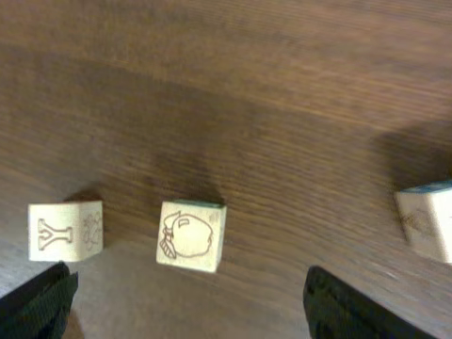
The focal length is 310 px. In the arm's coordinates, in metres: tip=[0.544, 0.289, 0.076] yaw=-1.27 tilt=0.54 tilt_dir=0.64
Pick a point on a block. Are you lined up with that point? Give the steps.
Block: pixel (192, 219)
Going straight down, the gripper lands at: (207, 251)
Gap right in the picture ≈ -0.007 m
Gap up in the picture ≈ 0.015 m
Picture right, in the arm's axes = (cos(yaw), sin(yaw)) = (cos(-1.27), sin(-1.27)) = (0.296, -0.955)
Picture up, in the arm's axes = (-sin(yaw), cos(yaw)) = (0.955, 0.296)
Move = gap right · picture right + gap up · picture up = -0.007 · (0.296, -0.955) + 0.015 · (0.955, 0.296) = (0.012, 0.011) m
New position = tip + move = (0.544, 0.289) + (0.012, 0.011) = (0.556, 0.300) m
Distance to move = √(0.012² + 0.011²) = 0.016 m
Lined up (within 0.02 m)? 0.016 < 0.02, so yes
